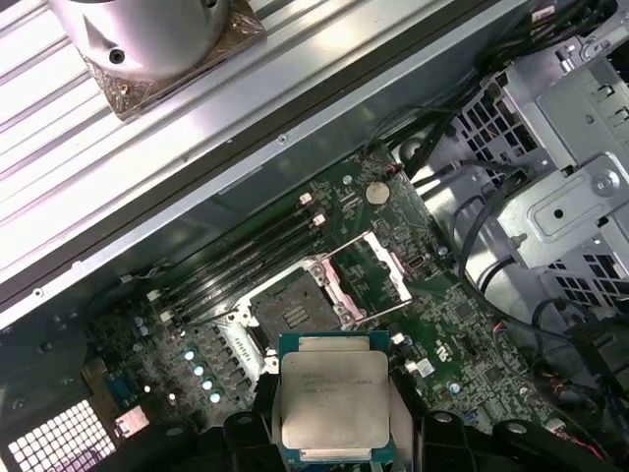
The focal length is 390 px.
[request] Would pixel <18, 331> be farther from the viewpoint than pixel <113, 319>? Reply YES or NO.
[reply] NO
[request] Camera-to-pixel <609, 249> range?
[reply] 252 millimetres
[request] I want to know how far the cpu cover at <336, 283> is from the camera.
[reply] 322 millimetres
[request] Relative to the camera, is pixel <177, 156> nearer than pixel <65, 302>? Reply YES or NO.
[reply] NO
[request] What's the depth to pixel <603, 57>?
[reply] 252 millimetres
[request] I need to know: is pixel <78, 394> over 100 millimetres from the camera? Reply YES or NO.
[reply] YES
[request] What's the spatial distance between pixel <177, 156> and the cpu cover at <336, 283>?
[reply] 189 millimetres
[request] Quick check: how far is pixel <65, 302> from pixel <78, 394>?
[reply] 84 millimetres
